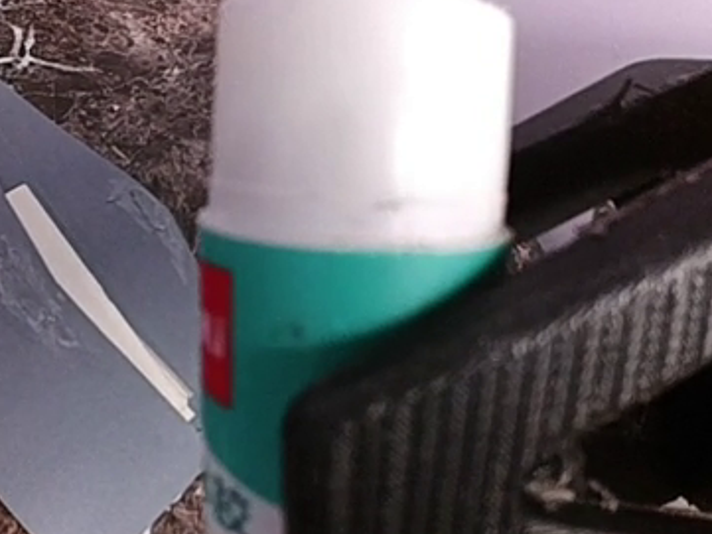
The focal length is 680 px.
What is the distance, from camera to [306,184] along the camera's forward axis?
0.045 metres

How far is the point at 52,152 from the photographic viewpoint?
0.314 metres

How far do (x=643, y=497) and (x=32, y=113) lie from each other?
12.80 inches

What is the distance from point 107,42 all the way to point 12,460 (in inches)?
10.02

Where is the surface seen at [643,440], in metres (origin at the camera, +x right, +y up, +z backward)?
(0.045, -0.026, -0.097)

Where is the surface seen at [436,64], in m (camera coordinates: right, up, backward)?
(0.006, 0.014, -0.044)

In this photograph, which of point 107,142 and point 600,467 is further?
point 107,142

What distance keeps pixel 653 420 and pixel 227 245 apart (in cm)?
7.8

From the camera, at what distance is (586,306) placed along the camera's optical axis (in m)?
0.040

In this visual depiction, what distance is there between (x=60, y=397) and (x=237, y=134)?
251 mm

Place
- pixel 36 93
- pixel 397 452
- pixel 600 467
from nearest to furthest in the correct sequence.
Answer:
pixel 397 452 < pixel 600 467 < pixel 36 93

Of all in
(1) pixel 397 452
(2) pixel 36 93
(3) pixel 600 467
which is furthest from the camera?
(2) pixel 36 93

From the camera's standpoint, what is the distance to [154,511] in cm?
27.0

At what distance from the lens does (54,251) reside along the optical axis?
28.9 cm

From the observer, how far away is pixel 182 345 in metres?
0.317

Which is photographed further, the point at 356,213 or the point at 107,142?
the point at 107,142

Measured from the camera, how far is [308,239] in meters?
0.045

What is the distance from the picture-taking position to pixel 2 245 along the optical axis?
0.893 feet

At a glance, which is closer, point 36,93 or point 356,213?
point 356,213

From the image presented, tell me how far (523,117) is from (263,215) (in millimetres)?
671

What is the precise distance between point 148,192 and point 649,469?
0.994 ft

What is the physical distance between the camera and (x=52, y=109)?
326mm

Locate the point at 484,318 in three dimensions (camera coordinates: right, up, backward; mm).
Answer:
(8, -3, -41)
